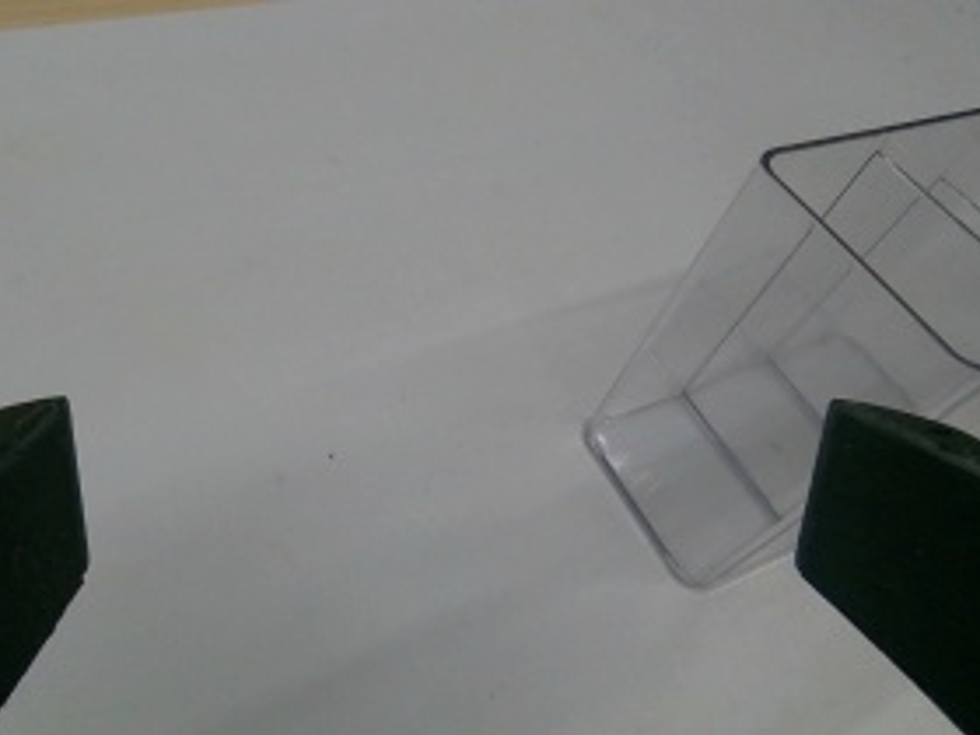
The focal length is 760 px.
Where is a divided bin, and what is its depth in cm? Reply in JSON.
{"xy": [915, 260], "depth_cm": 17.9}
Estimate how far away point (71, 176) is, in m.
0.26
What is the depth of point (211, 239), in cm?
25.7
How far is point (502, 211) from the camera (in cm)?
28.9
